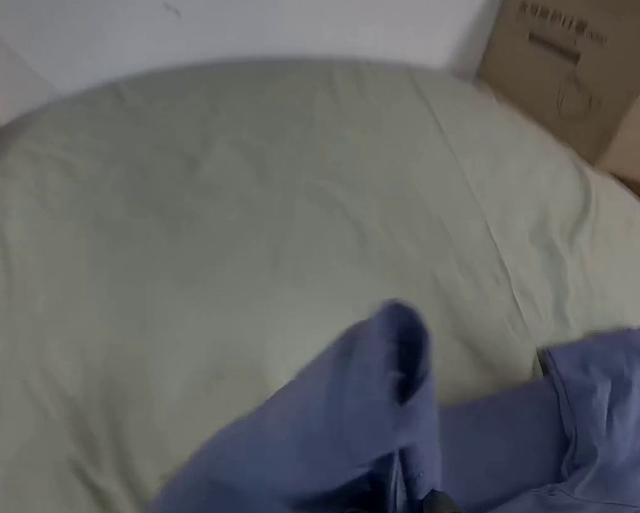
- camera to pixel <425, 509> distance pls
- 2.9 in
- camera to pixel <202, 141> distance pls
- 19.3 in
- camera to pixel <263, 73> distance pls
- 30.3 in
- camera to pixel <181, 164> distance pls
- 17.4 in
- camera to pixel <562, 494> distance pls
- 5.8 in
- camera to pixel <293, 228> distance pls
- 13.7 in
